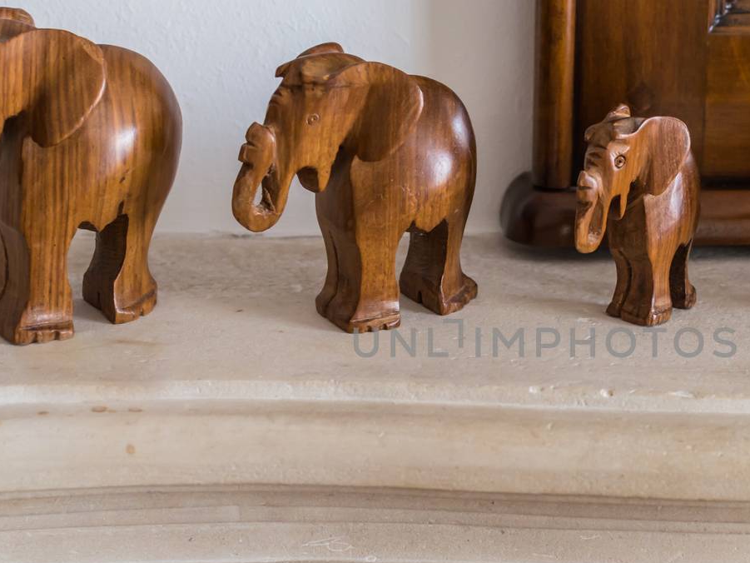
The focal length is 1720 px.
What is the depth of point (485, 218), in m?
0.993
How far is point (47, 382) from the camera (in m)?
0.739
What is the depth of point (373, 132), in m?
0.780
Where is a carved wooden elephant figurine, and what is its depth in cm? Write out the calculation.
Pixel: (368, 181)
Opposite edges: (306, 51), (437, 311)
Apparent size = √((437 - 306)² + (311 - 51)²) = 291 px
Physical size ≈ 13.3 cm
Depth = focal length · physical size / apparent size = 1720 · 13.3 / 291 = 78.6 cm
